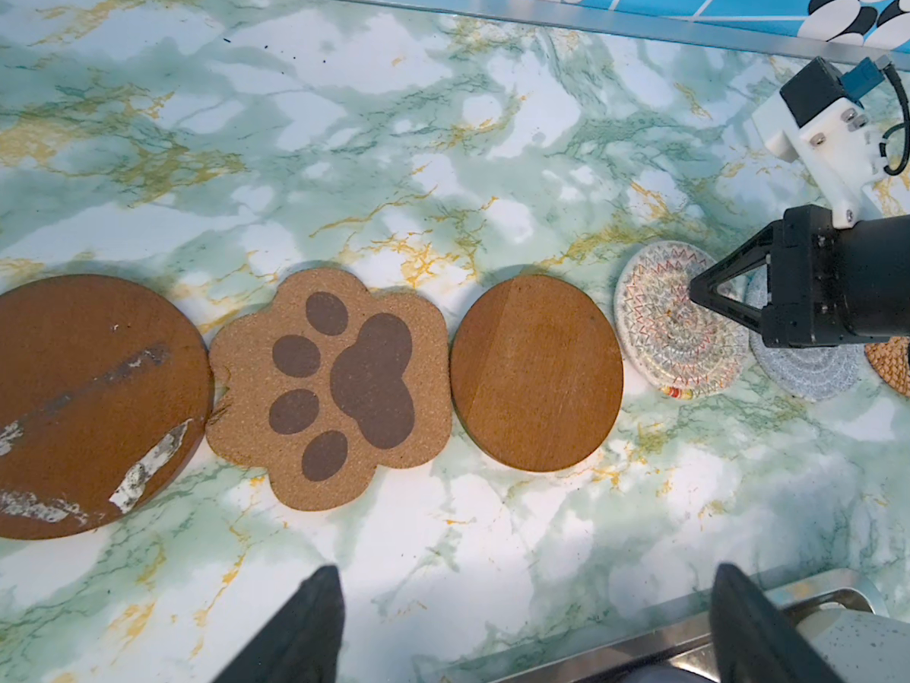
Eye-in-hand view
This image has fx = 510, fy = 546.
(1) Fingertips to the cork paw: how far in meters? Leave out the unit.
Solution: 0.21
(2) Robot, how far forward along the gripper's pointing direction is the scuffed brown disc located at (64, 389) from your fingertips in meters? Leave out the unit.
Solution: 0.13
(3) Relative to the gripper, is the scuffed brown disc located at (64, 389) on the left? (Y/N)
Solution: Y
